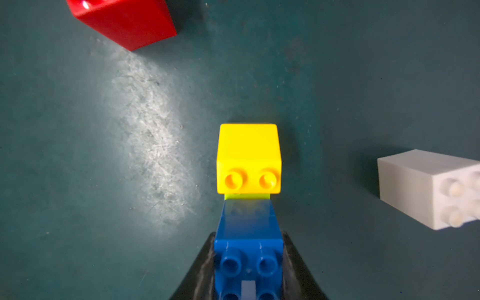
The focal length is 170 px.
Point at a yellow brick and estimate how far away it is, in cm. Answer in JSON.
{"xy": [248, 148], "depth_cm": 9.4}
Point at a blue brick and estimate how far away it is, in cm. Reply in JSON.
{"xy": [248, 223], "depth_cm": 8.7}
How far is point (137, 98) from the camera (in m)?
0.11
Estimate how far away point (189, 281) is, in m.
0.07
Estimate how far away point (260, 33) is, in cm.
11.4
